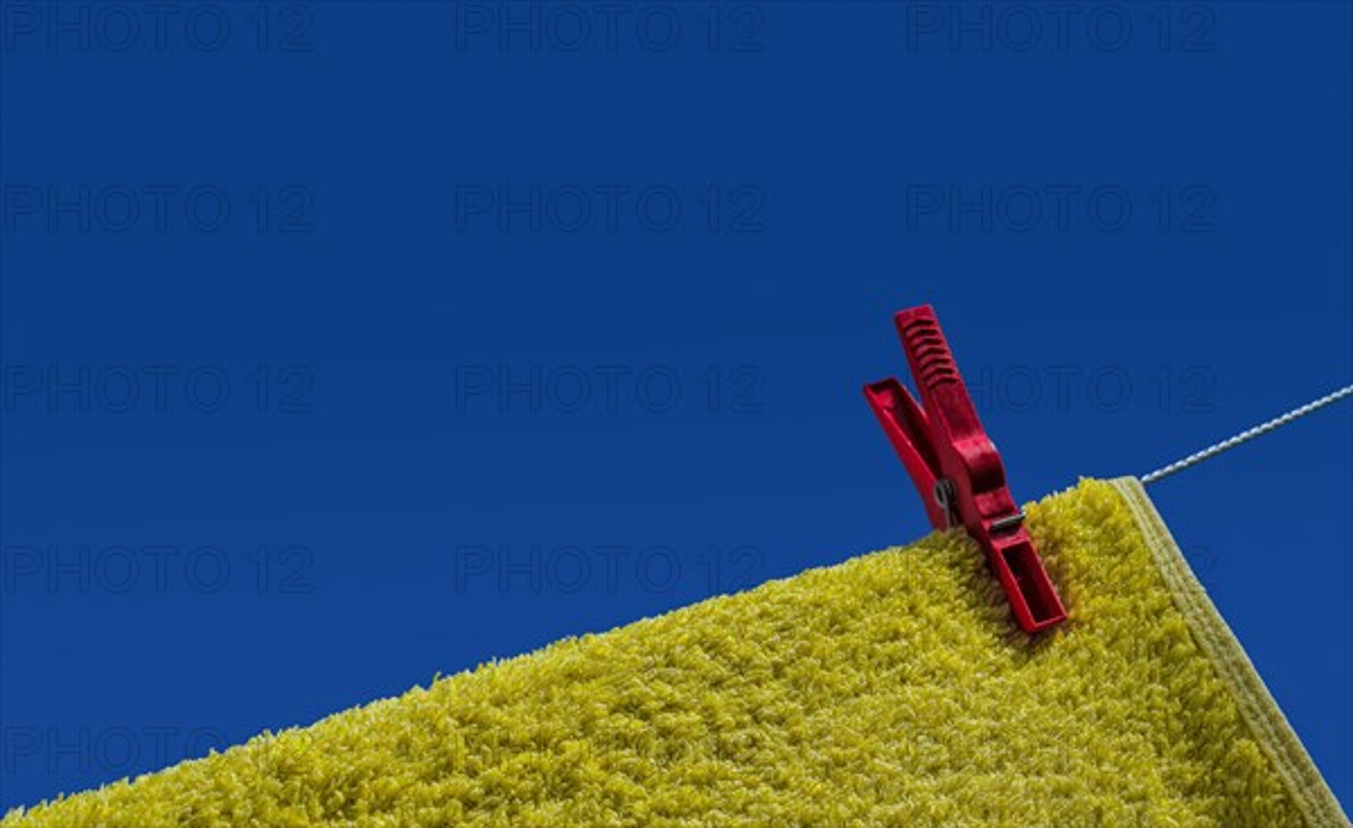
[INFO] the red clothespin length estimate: 72 millimeters
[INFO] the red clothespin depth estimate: 484 millimeters
